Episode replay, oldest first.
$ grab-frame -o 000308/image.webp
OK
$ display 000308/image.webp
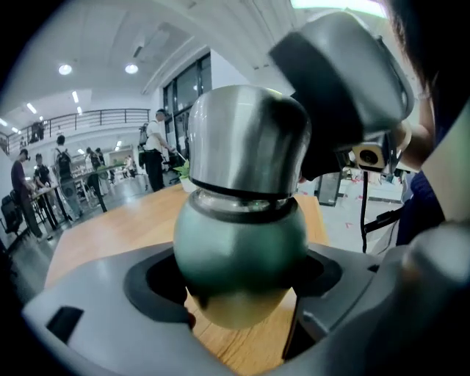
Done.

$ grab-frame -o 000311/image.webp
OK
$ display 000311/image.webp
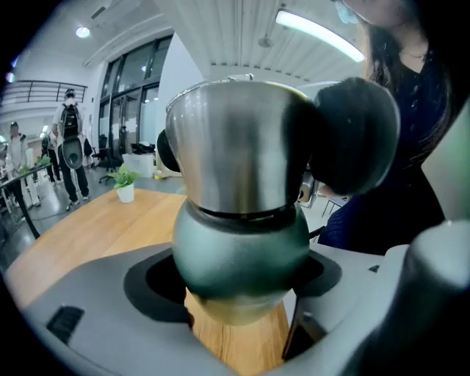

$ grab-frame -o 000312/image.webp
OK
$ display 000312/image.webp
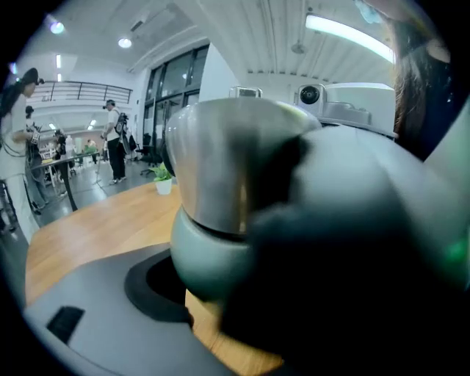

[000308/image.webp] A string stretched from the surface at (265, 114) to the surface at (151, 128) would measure 228 centimeters.
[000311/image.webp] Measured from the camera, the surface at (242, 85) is 3 centimeters away.
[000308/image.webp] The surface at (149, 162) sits 173 centimeters from the camera.
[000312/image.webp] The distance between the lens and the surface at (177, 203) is 55 centimeters.
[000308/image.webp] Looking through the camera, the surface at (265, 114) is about 4 centimeters away.
